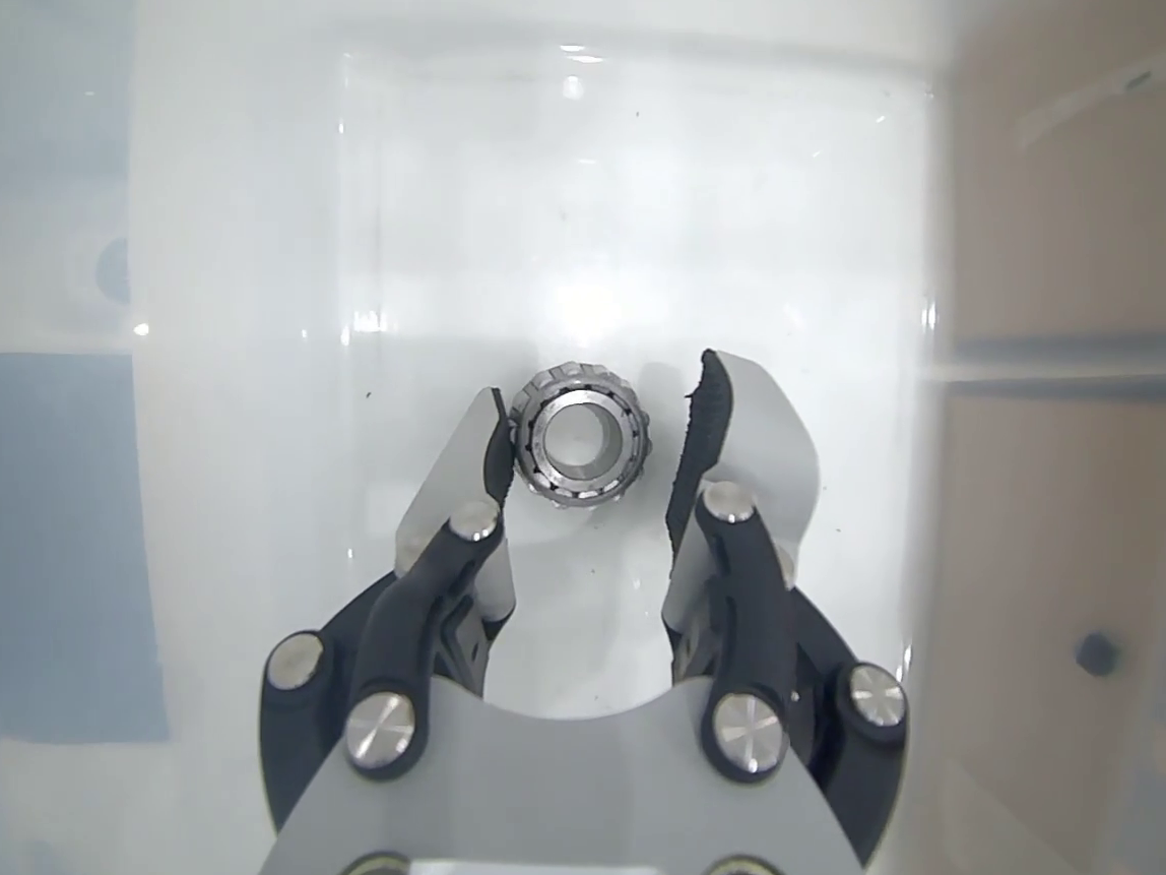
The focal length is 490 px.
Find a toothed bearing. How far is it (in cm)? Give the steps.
Position in the image: (582, 436)
Edges: (573, 361), (590, 506)
Apparent span = sqrt((590 - 573)**2 + (506 - 361)**2) = 146 px
Actual span ~ 3.6 cm
Depth = focal length * actual span / apparent span = 490 * 3.6 / 146 = 12.1 cm
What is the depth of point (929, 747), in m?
0.14
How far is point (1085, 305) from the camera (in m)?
0.10
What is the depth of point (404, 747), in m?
0.06
